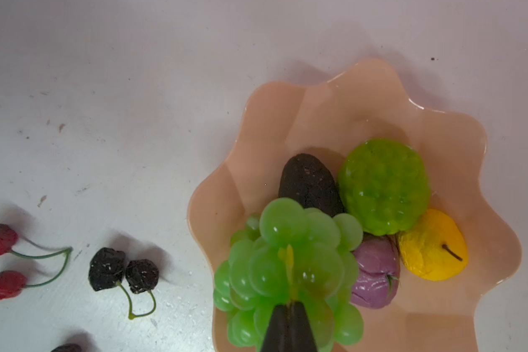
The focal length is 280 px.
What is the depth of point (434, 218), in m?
0.22
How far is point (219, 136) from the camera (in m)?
0.28
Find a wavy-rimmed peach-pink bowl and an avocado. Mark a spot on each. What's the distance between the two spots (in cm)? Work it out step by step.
Wavy-rimmed peach-pink bowl: at (446, 343), depth: about 22.2 cm
Avocado: at (309, 187), depth: about 22.3 cm
Gap in the image plane: about 15.8 cm
Depth gap = 22.3 - 22.2 = 0.1 cm
Straight-line distance = sqrt(gap in the image plane^2 + depth gap^2) = sqrt(15.8^2 + 0.1^2) = 15.8 cm
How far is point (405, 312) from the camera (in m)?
0.25
